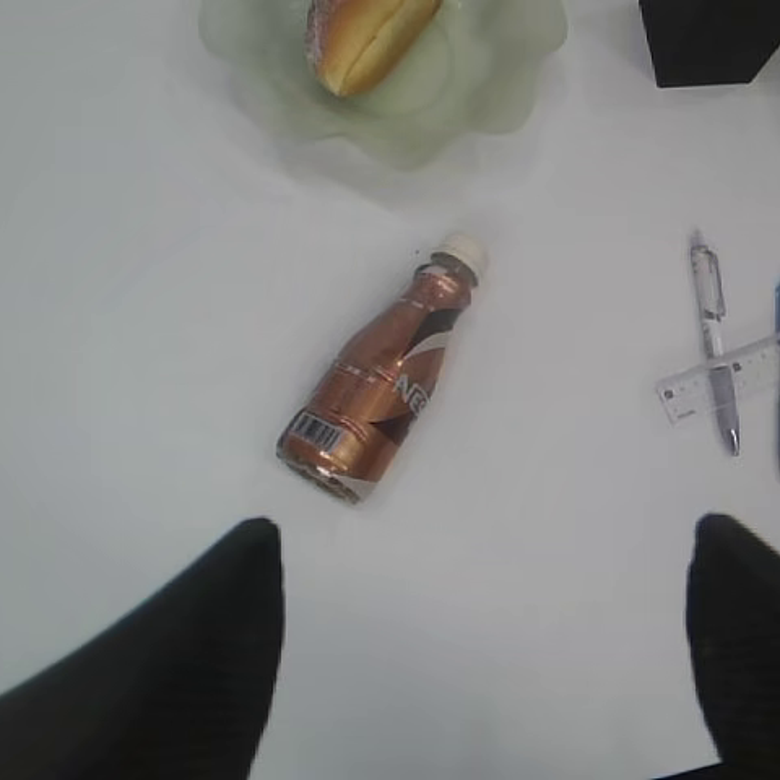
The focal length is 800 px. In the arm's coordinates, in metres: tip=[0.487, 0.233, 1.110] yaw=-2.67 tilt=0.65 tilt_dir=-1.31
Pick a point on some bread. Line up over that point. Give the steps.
Bread: pixel (358, 39)
Where the gripper would land: (380, 576)
Offset right in the image ≈ -0.028 m
Offset up in the image ≈ 0.306 m
Image right, in the arm's axes = (cos(yaw), sin(yaw)) = (cos(-2.67), sin(-2.67)) = (-0.891, -0.454)
Image up, in the arm's axes = (-sin(yaw), cos(yaw)) = (0.454, -0.891)
Move = offset right · image right + offset up · image up = -0.028 · (-0.891, -0.454) + 0.306 · (0.454, -0.891) = (0.164, -0.260) m
Goal = tip + move = (0.487, 0.233) + (0.164, -0.260) = (0.651, -0.027) m
Length of the move = √(0.164² + (-0.260)²) = 0.307 m
Already lined up (within 0.02 m)? 0.307 ≥ 0.02, so no
